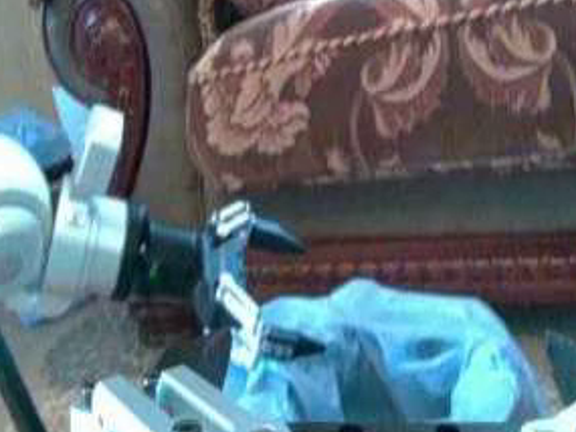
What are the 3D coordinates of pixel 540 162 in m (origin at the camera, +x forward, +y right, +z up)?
(0.890, 0.353, 0.055)

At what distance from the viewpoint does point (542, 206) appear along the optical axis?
98.5 centimetres

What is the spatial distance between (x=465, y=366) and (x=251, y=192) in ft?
2.039

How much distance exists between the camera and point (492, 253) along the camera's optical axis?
102.2 cm

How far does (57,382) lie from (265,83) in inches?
24.26

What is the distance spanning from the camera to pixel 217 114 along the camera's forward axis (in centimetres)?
108.9

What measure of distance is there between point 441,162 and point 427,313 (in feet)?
1.292

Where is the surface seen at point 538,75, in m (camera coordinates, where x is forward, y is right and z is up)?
(0.867, 0.344, 0.144)

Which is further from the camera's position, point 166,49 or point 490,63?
point 166,49

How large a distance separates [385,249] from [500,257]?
189mm

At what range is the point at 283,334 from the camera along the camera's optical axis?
62.3 cm

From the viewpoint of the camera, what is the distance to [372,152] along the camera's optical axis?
38.78 inches

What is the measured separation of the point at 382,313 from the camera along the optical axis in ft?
2.010

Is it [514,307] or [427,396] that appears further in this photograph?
[514,307]

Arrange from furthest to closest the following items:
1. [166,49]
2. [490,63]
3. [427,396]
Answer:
[166,49] > [490,63] > [427,396]

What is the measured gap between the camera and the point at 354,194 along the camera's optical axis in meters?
1.099

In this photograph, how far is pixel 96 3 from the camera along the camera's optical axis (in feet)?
3.965

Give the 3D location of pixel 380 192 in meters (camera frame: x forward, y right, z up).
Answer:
(1.080, 0.155, 0.029)

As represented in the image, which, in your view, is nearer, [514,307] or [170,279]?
[170,279]

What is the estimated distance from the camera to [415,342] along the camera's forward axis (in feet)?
1.929

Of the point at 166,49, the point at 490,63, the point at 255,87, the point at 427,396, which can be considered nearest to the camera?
the point at 427,396

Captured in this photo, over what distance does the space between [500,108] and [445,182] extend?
0.541 feet

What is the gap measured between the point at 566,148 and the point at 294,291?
512mm
